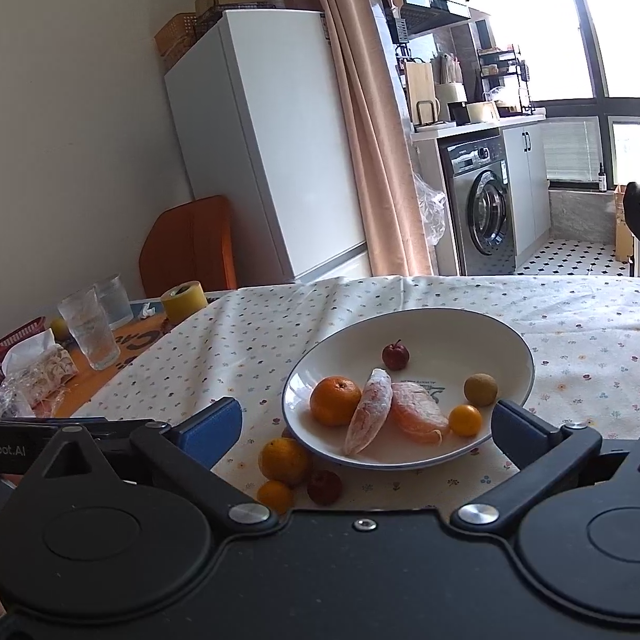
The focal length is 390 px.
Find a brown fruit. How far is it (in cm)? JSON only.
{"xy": [480, 389], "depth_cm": 29.6}
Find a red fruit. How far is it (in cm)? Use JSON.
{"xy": [395, 356], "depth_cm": 37.3}
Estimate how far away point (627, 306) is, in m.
0.383
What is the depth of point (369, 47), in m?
1.155
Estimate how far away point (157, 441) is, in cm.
7.7
